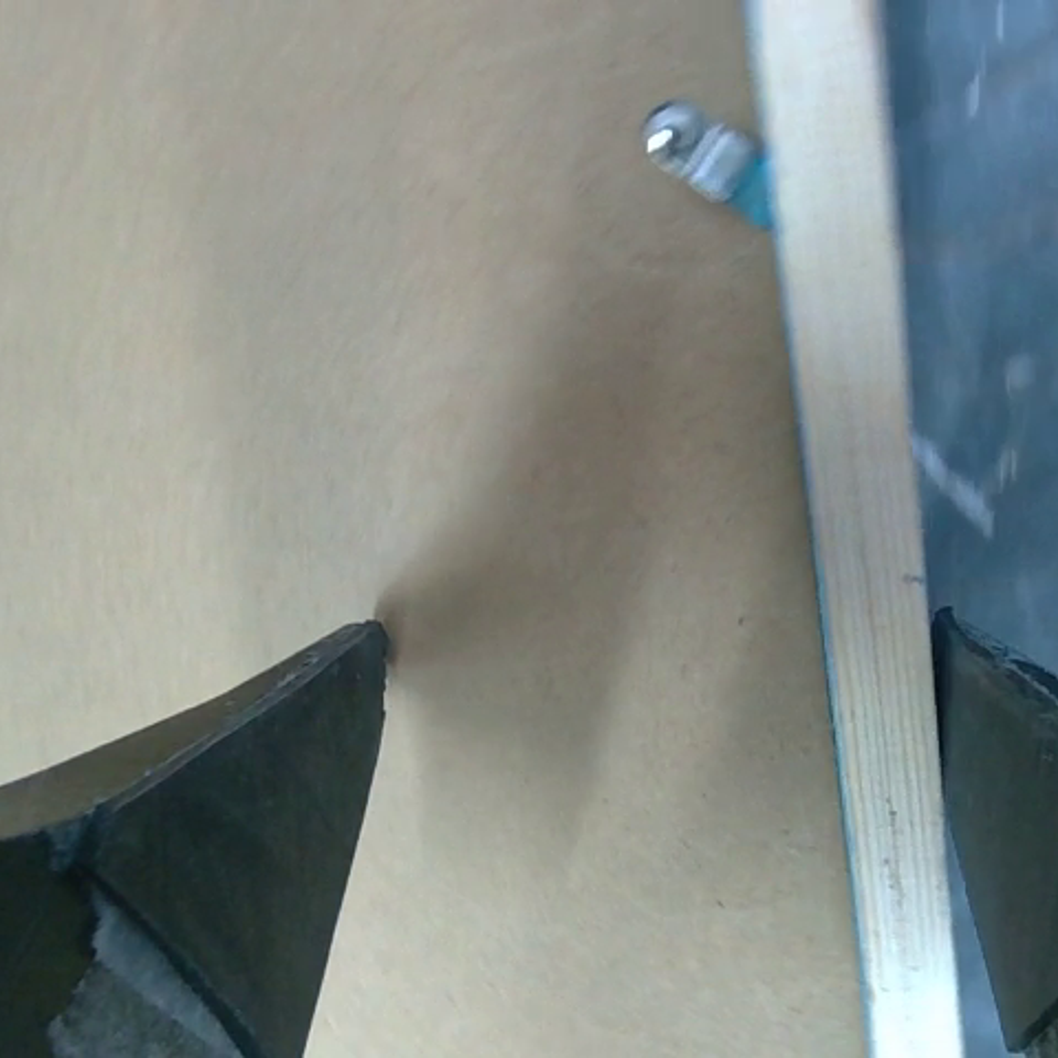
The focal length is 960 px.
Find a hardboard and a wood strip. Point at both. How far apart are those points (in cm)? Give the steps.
Hardboard: pixel (258, 342), depth ≈ 14.5 cm
Wood strip: pixel (862, 358), depth ≈ 13.0 cm
Offset in the image plane ≈ 8.9 cm
Depth offset = 14.5 − 13.0 = 1.5 cm
Total distance = √(offset in the image plane² + depth offset²) = √(8.9² + 1.5²) = 9.0 cm
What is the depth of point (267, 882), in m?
0.10
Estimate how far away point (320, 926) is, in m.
0.12
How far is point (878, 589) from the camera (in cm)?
13.6
